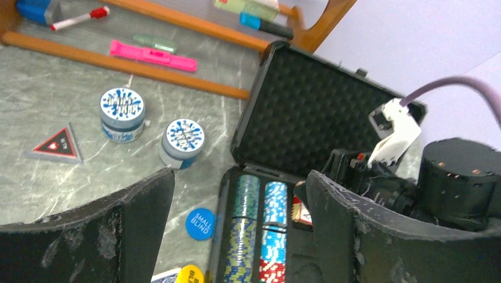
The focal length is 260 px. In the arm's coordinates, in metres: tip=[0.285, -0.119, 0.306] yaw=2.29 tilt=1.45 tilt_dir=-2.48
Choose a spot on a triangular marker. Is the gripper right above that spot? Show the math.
Triangular marker: pixel (58, 150)
Where the gripper would land: (163, 247)
Offset right in the picture: about -0.175 m
Offset up in the picture: about 0.121 m
Picture right, in the arm's axes = (cos(yaw), sin(yaw)) = (cos(2.29), sin(2.29)) = (-0.659, 0.752)
Picture up, in the arm's axes = (-sin(yaw), cos(yaw)) = (-0.752, -0.659)
Move = offset right * picture right + offset up * picture up = -0.175 * (-0.659, 0.752) + 0.121 * (-0.752, -0.659) = (0.024, -0.211) m
Goal = tip + move = (0.285, -0.119) + (0.024, -0.211) = (0.309, -0.330) m
Length of the move = sqrt(0.024^2 + (-0.211)^2) = 0.212 m
Lined up (within 0.02 m)? 0.212 >= 0.02, so no
